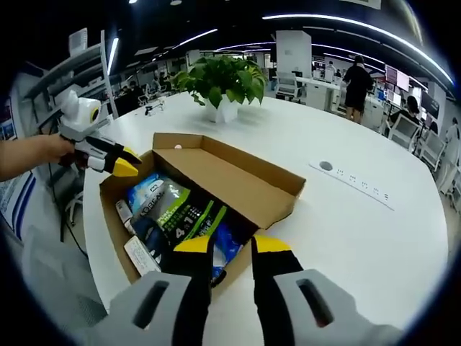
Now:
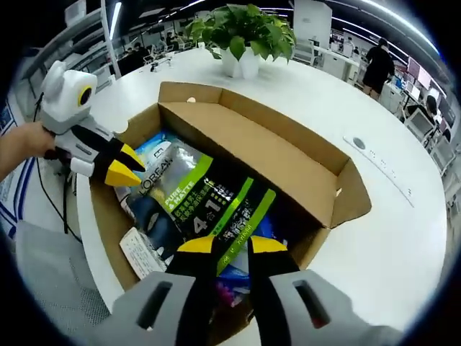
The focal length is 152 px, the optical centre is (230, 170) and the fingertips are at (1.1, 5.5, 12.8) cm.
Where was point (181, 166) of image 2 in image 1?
[170, 196]
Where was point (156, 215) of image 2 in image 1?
[151, 228]
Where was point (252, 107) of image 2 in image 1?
[225, 150]
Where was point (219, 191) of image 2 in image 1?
[193, 210]
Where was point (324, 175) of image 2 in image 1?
[278, 195]
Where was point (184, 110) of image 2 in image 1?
[172, 157]
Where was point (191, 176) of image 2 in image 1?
[176, 203]
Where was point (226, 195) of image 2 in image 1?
[197, 213]
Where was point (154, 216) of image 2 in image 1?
[150, 229]
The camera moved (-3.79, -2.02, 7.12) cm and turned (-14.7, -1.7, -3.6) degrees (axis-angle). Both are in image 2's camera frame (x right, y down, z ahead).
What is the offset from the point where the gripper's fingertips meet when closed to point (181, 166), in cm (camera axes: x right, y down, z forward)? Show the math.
Match in image 1: (170, 196)
Lens distortion: too large to triangulate
Depth by eye ≈ 17.7 cm
Right of the camera ≈ -6.0 cm
Down from the camera ≈ -0.5 cm
Offset = (right, down, depth) - fingertips = (-6.0, -0.5, 17.7) - (1.1, 5.5, 12.8) = (-7.1, -6.0, 4.9) cm
Between the fingers? no
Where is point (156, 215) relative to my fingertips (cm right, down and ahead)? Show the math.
Match in image 1: (151, 228)
Lens distortion: too large to triangulate
Depth by eye ≈ 14.8 cm
Right of the camera ≈ -8.2 cm
Down from the camera ≈ 4.9 cm
Offset = (right, down, depth) - fingertips = (-8.2, 4.9, 14.8) - (1.1, 5.5, 12.8) = (-9.3, -0.6, 2.0) cm
Between the fingers? no
